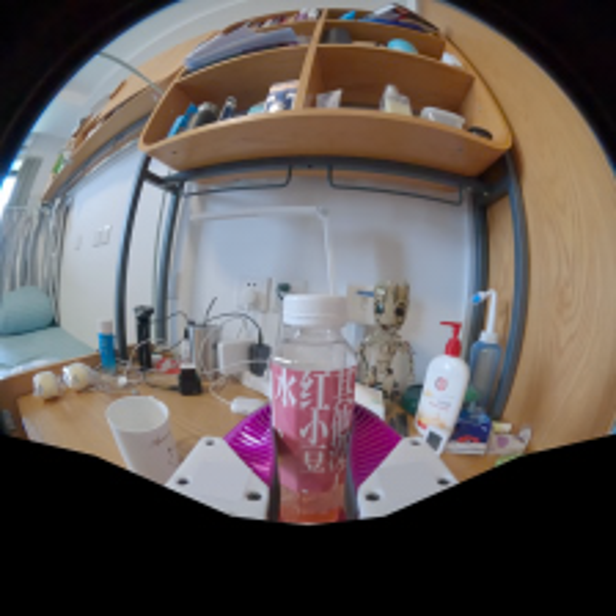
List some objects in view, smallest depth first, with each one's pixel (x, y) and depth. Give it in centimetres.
white cup: [141, 427]; 19.9 cm
blue box: [471, 430]; 28.7 cm
white pump bottle: [446, 380]; 31.0 cm
blue bottle: [105, 328]; 36.3 cm
blue bottle: [485, 356]; 38.3 cm
black power adapter: [188, 383]; 40.6 cm
robot figurine: [386, 358]; 43.0 cm
white power adapter: [232, 356]; 48.2 cm
black power adapter: [259, 353]; 49.3 cm

